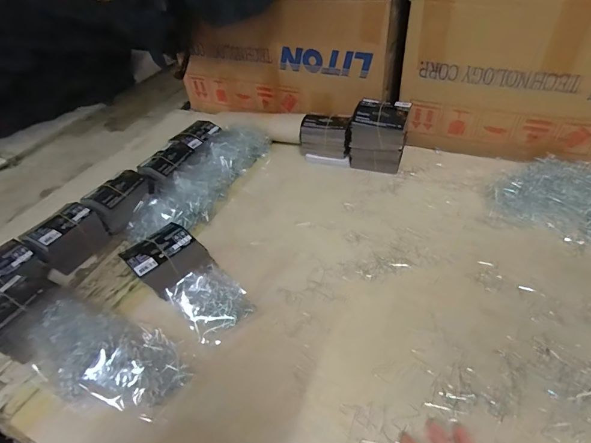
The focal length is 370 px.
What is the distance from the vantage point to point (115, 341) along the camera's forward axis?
48.2cm

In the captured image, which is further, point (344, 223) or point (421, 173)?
point (421, 173)

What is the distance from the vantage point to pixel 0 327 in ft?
1.541

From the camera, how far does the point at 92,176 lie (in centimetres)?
85.7

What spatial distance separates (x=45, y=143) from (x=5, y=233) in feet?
1.171

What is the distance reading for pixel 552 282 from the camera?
0.542 meters

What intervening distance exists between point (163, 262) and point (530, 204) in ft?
2.040

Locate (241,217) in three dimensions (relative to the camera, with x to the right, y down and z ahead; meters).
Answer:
(-0.103, -0.007, 0.690)

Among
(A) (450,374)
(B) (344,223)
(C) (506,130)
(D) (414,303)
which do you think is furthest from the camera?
(C) (506,130)

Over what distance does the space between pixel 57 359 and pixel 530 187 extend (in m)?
0.780

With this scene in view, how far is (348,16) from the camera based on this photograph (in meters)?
0.724

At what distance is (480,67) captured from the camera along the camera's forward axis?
0.679 m

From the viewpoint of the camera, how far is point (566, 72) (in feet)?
2.072

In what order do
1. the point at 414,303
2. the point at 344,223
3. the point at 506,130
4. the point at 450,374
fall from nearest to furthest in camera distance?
the point at 450,374 < the point at 414,303 < the point at 344,223 < the point at 506,130

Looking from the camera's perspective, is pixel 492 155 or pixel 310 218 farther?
pixel 492 155

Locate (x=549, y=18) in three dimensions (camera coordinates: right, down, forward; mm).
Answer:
(409, -327, 590)

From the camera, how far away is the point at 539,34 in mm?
610

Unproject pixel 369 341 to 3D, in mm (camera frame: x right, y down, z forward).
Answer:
(100, 163, 494)

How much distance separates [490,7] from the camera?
61.9cm

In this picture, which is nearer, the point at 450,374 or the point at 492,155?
the point at 450,374

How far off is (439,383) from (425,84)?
22.53 inches

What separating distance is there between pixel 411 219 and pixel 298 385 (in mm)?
354

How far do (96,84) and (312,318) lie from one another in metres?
1.192
